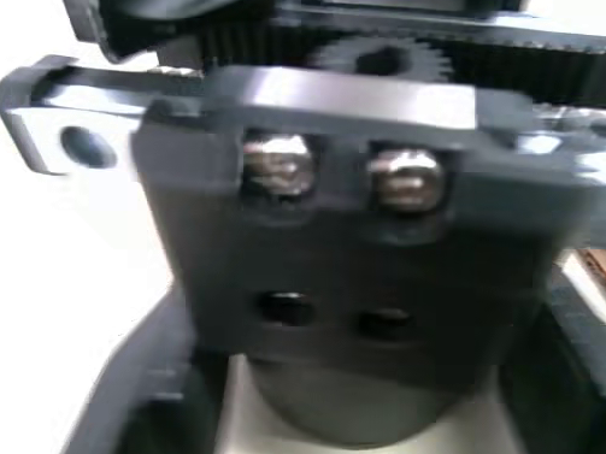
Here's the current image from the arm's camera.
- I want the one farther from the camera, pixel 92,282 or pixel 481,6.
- pixel 92,282
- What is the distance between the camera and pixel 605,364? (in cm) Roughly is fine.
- 6 centimetres
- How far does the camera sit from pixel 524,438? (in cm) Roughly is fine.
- 7 centimetres
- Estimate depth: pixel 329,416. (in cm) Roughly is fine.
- 7 centimetres
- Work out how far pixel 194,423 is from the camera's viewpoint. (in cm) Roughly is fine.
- 6 centimetres
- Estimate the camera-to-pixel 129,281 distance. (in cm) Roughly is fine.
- 11 centimetres
